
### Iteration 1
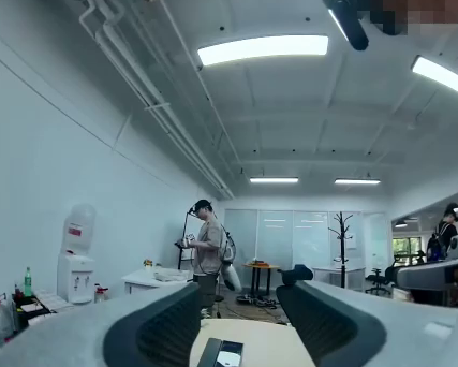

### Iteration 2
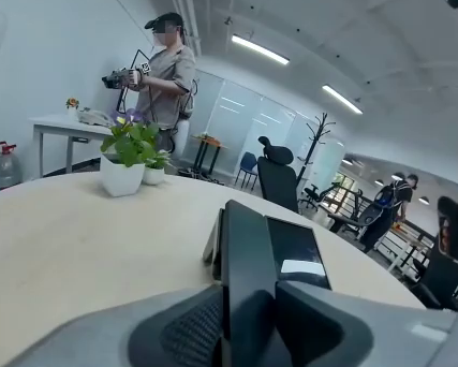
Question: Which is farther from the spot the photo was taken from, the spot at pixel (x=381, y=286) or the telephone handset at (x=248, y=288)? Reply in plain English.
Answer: Between the spot at pixel (x=381, y=286) and the telephone handset at (x=248, y=288), the object deeper in the scene is the spot at pixel (x=381, y=286).

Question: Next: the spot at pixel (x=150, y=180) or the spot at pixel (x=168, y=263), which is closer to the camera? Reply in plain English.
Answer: The nearer to the camera, of the spot at pixel (x=150, y=180) and the spot at pixel (x=168, y=263), is the spot at pixel (x=168, y=263).

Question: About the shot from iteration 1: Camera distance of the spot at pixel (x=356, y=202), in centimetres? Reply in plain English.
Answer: The depth of the spot at pixel (x=356, y=202) is 413 cm.

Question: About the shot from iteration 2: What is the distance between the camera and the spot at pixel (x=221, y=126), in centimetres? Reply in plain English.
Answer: The spot at pixel (x=221, y=126) has a depth from the camera of 421 cm.

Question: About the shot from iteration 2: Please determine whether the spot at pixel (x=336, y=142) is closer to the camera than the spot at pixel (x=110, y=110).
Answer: no

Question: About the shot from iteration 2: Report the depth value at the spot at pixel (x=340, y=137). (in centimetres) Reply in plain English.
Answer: The depth at the spot at pixel (x=340, y=137) is 452 cm.

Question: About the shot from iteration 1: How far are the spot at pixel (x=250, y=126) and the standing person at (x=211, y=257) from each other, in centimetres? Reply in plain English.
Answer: Measured in 3D, the distance from the spot at pixel (x=250, y=126) to the standing person at (x=211, y=257) is 295 cm.

